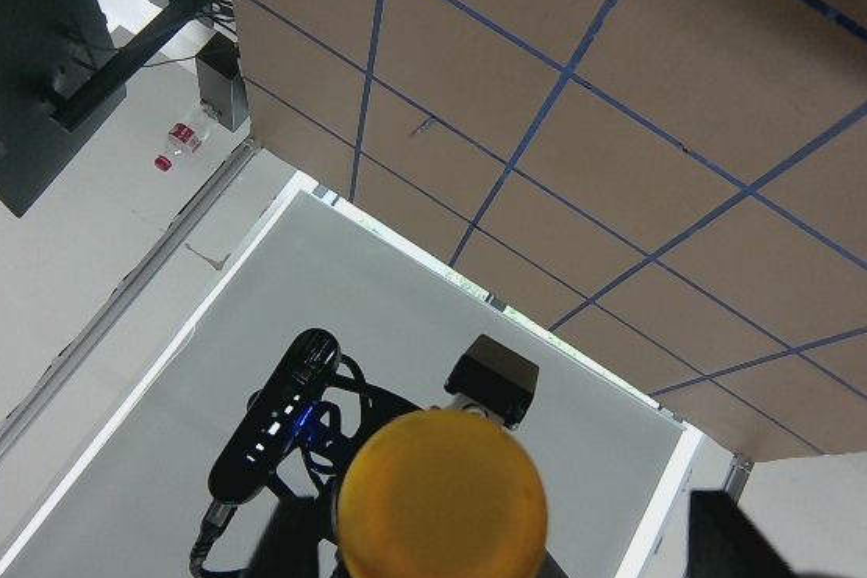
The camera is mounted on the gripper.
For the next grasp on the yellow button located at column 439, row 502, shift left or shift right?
left
